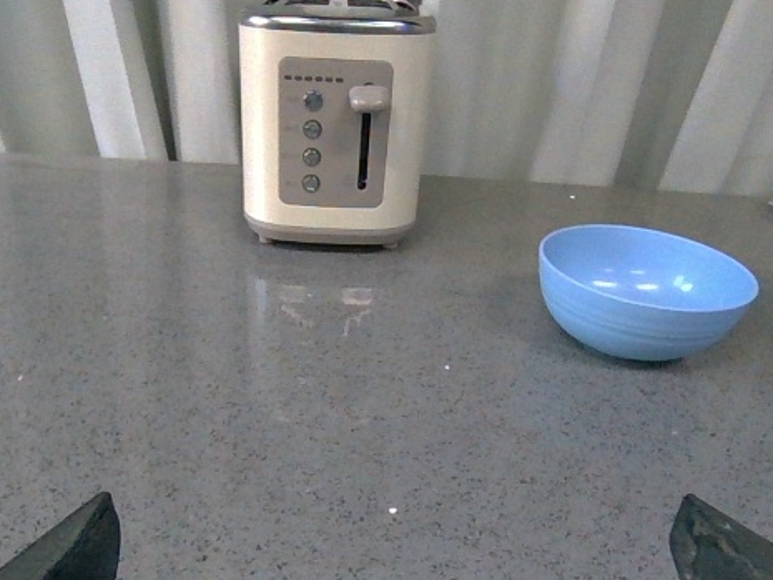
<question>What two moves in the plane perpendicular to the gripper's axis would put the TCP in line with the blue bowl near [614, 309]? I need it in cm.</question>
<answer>Right by 15.9 centimeters; down by 8.9 centimeters.</answer>
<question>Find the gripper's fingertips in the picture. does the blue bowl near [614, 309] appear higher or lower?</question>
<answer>Higher.</answer>
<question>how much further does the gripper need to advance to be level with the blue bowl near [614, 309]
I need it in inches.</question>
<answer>10.9 inches.</answer>
